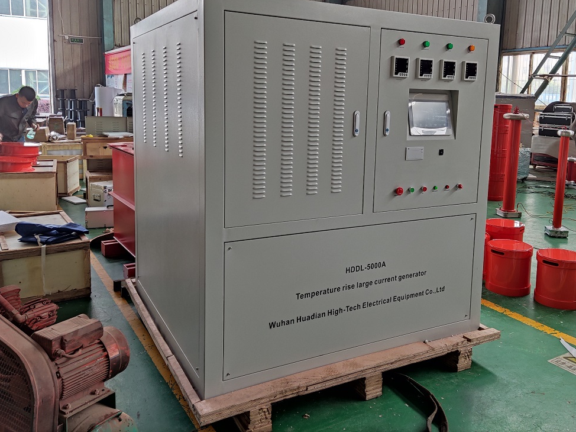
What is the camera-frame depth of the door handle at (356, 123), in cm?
232.0
